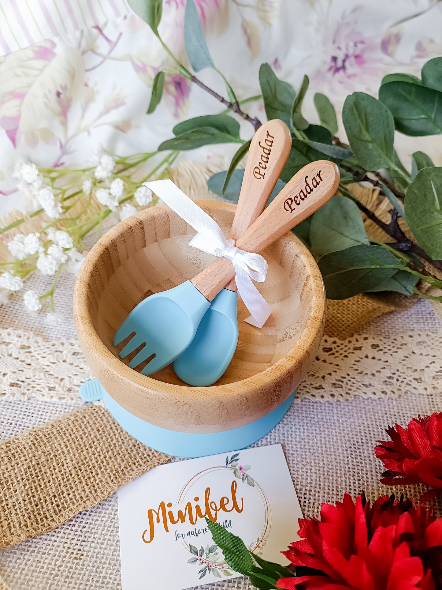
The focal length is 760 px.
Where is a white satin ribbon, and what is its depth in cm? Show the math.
Position in the image: (219, 248)
Edges: (162, 181), (271, 312)
Span in pixels = sqrt((271 - 162)^2 + (312 - 181)^2) = 170 px
Actual span ≈ 8.2 cm
Depth = focal length * actual span / span in pixels = 760 * 8.2 / 170 = 36.7 cm
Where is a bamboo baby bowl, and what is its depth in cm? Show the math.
Position in the image: (252, 362)
Edges: (86, 257), (291, 400)
Span in pixels = sqrt((291 - 86)^2 + (400 - 257)^2) = 250 px
Actual span ≈ 11.9 cm
Depth = focal length * actual span / span in pixels = 760 * 11.9 / 250 = 36.2 cm
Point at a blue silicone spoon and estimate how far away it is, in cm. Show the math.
Position in the image: (225, 303)
Edges: (197, 386), (277, 119)
Span in pixels = sqrt((277 - 197)^2 + (386 - 119)^2) = 279 px
Actual span ≈ 13.8 cm
Depth = focal length * actual span / span in pixels = 760 * 13.8 / 279 = 37.6 cm
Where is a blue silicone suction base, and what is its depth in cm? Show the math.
Position in the image: (185, 439)
Edges: (81, 397), (265, 434)
Span in pixels = sqrt((265 - 81)^2 + (434 - 397)^2) = 188 px
Actual span ≈ 8.9 cm
Depth = focal length * actual span / span in pixels = 760 * 8.9 / 188 = 36.0 cm
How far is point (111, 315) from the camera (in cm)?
38.1
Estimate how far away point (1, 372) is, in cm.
39.0
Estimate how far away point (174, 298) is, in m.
0.369
